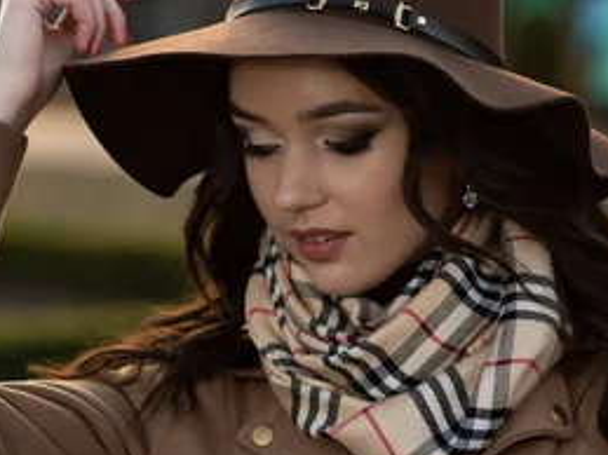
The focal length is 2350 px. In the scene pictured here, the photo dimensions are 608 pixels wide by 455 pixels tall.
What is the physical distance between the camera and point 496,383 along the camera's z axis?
2019mm

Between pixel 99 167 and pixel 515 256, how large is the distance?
59.5 ft

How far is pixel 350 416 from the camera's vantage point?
6.64 ft

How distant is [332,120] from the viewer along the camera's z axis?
6.72ft

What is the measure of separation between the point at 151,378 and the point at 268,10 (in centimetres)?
38

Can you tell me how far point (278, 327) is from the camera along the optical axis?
2097 mm

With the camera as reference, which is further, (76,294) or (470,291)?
(76,294)

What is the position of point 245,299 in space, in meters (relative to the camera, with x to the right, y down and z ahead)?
(-0.06, 0.07, 2.22)

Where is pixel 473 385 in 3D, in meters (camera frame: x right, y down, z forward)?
(0.15, 0.14, 2.05)

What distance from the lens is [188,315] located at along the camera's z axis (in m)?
2.29

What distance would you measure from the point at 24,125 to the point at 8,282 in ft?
37.5

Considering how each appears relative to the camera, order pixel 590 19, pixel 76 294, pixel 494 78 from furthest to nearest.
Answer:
1. pixel 590 19
2. pixel 76 294
3. pixel 494 78

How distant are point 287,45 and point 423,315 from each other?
0.87ft

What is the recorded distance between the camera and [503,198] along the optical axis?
2100mm

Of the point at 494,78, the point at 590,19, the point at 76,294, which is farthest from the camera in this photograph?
the point at 590,19

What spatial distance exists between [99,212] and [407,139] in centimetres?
1443

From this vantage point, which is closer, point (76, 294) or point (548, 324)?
point (548, 324)

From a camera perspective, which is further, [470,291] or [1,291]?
[1,291]

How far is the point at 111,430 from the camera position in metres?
2.15

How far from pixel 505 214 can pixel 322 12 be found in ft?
0.82

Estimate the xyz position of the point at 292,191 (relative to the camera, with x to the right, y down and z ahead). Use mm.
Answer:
(-10, -31, 2028)

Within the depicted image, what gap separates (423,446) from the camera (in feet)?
6.59

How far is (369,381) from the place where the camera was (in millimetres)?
2039
